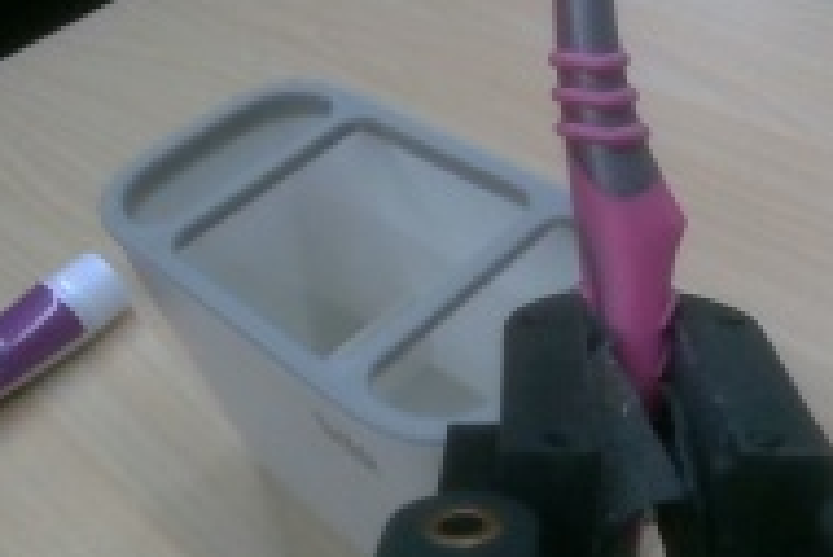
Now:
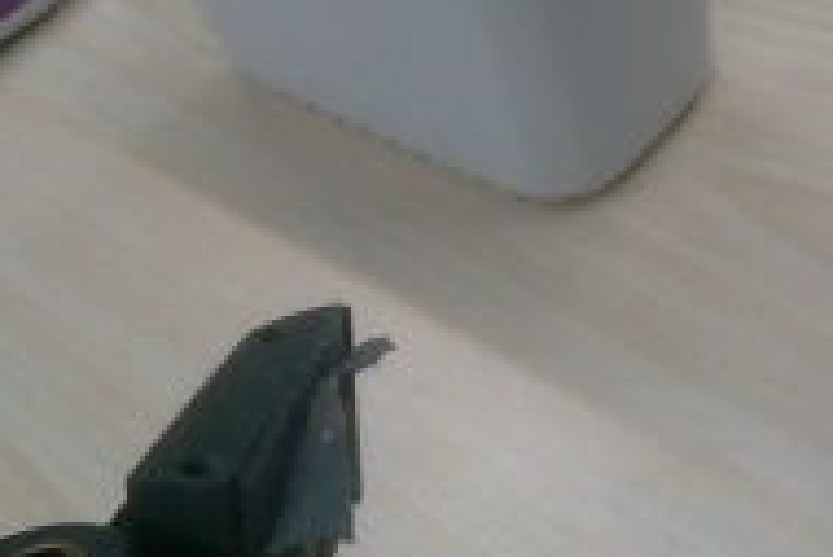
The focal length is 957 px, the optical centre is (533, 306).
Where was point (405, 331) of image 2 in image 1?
out of view
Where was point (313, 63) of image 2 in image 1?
[318, 498]
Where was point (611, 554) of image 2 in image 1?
out of view
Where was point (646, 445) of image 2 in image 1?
out of view
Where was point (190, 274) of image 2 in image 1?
out of view
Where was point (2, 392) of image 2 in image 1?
out of view
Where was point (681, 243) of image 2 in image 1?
out of view
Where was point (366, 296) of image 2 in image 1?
out of view
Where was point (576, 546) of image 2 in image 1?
out of view
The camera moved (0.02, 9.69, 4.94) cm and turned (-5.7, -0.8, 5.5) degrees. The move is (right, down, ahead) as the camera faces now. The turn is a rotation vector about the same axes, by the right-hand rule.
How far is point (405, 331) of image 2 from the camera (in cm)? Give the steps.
In image 1: out of view, so can't triangulate
Depth by eye ~ 21.3 cm
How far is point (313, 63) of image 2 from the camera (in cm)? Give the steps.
In image 1: (318, 498)
Lens distortion: small
Corrected for the turn = (318, 498) rotated by (5.7, 0.8, -5.5) degrees = (350, 419)
Disparity in y = 419 - 63 = 356 px
Pixels from centre = 419 - 306 = 113 px
Depth = (focal length * move down - pixels from centre * move ahead) / disparity = (957 * 9.69 - 113 * 4.94) / 356 = (9273.33 - 558.22) / 356 = 8715.11 / 356 = 24.5 cm
